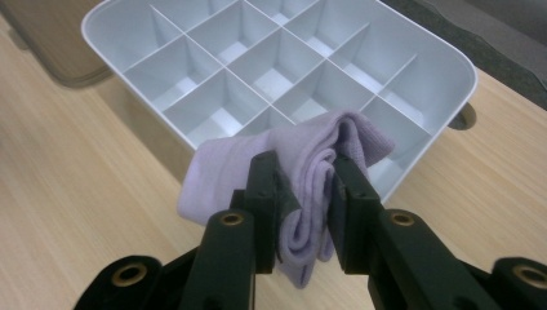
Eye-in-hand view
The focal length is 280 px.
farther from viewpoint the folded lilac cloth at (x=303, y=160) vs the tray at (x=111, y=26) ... the tray
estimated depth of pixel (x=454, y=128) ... 0.314 m
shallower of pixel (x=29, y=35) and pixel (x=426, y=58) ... pixel (x=426, y=58)
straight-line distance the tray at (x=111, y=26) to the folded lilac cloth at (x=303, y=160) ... 0.291 m
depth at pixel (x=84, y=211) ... 0.263 m
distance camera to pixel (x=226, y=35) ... 0.328 m
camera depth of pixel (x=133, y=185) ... 0.275 m
